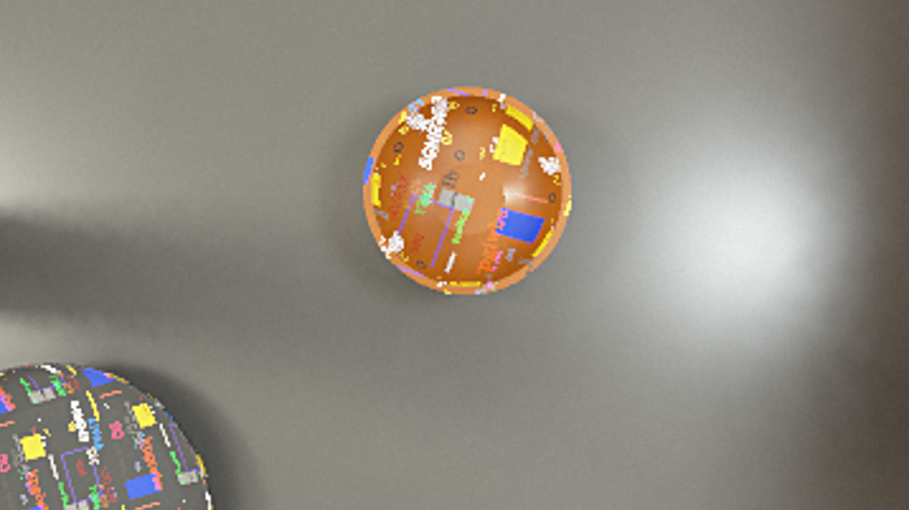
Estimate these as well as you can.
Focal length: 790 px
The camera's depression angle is 86°.
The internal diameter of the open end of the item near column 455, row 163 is 4.2 in.
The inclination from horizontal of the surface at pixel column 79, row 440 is 0°.
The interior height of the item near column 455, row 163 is 1.6 in.
